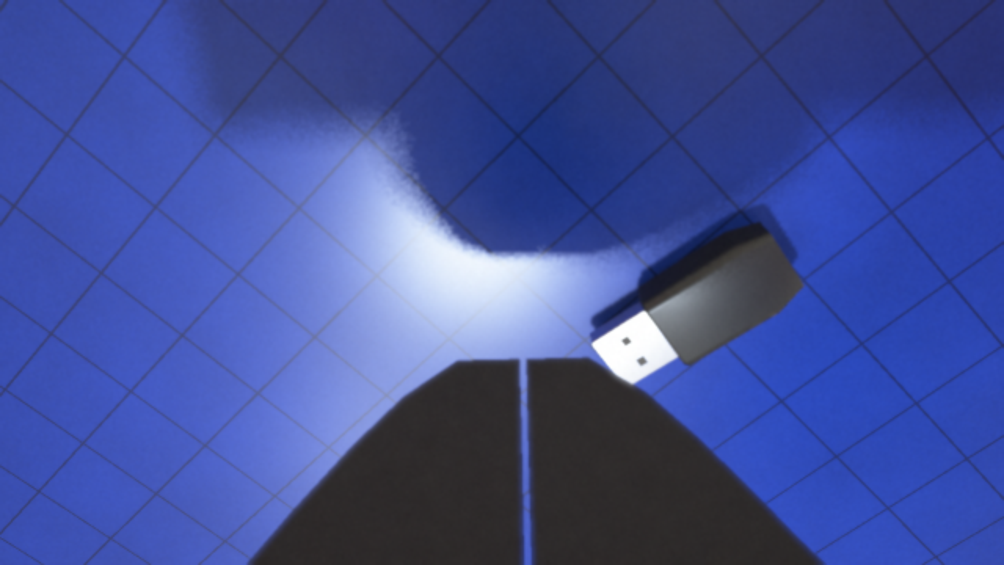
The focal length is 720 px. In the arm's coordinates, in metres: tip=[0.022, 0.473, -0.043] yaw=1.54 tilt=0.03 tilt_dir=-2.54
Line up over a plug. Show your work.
Plug: at (700, 303)
Where the gripper would land: (524, 288)
Error right in the image ≈ 0.031 m
Error up in the image ≈ 0.001 m
Image right, in the arm's axes = (cos(yaw), sin(yaw)) = (cos(1.54), sin(1.54)) = (0.031, 1.000)
Image up, in the arm's axes = (-sin(yaw), cos(yaw)) = (-1.000, 0.031)
Move = error right × image right + error up × image up = 0.031 × (0.031, 1.000) + 0.001 × (-1.000, 0.031) = (0.000, 0.031) m
Goal = tip + move = (0.022, 0.473) + (0.000, 0.031) = (0.022, 0.504) m
Length of the move = √(0.000² + 0.031²) = 0.031 m
Lined up before the move (within 0.02 m)? 0.031 ≥ 0.02, so no
